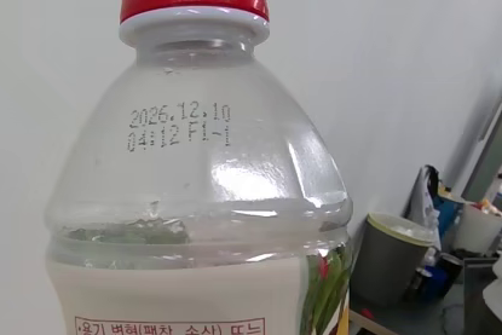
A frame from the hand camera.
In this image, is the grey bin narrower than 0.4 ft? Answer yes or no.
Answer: No.
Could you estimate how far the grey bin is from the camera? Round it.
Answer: 5 ft.
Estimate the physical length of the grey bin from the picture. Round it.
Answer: 1 ft.
